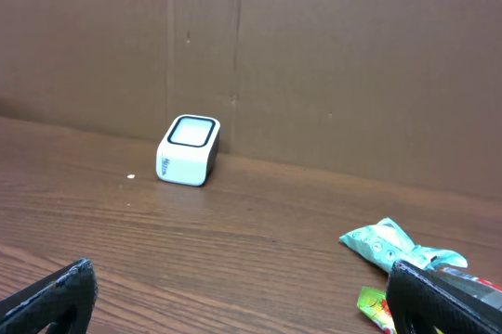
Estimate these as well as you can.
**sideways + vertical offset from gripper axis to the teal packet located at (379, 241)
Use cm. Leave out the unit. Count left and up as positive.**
[-16.6, -16.1]

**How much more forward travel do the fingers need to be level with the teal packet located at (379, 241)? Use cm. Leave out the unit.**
21.9

